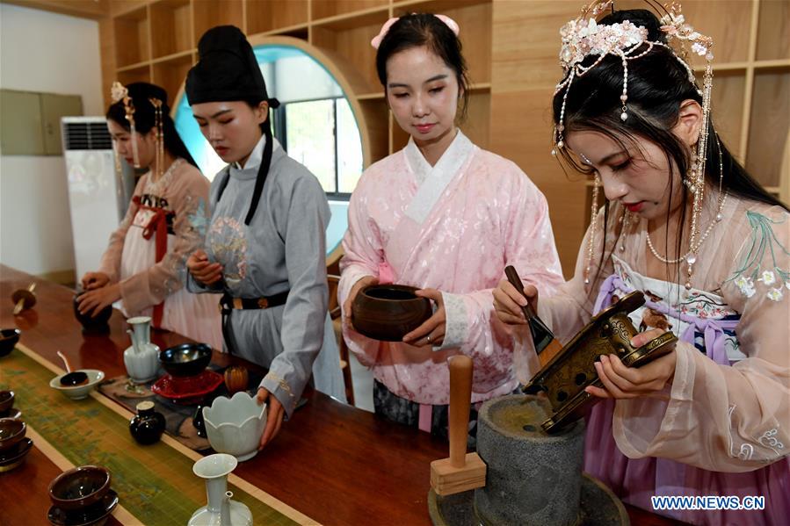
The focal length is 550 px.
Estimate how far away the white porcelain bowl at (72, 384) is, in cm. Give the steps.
Endpoints: (49, 385), (105, 376)
True size ≈ 15.1 cm
Size in pixels = √((105 − 49)² + (385 − 376)²) = 57 px
Depth = focal length × true size / size in pixels = 550 × 15.1 / 57 = 145.7 cm
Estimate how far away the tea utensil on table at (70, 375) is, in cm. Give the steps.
Endpoints: (62, 353), (62, 385)
True size ≈ 9.0 cm
Size in pixels = 385 − 353 = 32 px
Depth = focal length × true size / size in pixels = 550 × 9.0 / 32 = 154.7 cm
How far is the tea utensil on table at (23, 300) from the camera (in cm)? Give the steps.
Endpoints: (35, 283), (13, 314)
True size ≈ 16.4 cm
Size in pixels = √((35 − 13)² + (314 − 283)²) = 38 px
Depth = focal length × true size / size in pixels = 550 × 16.4 / 38 = 237.4 cm
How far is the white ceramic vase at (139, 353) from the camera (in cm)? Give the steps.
Endpoints: (140, 316), (143, 383)
True size ≈ 19.5 cm
Size in pixels = √((143 − 140)² + (383 − 316)²) = 67 px
Depth = focal length × true size / size in pixels = 550 × 19.5 / 67 = 160.1 cm
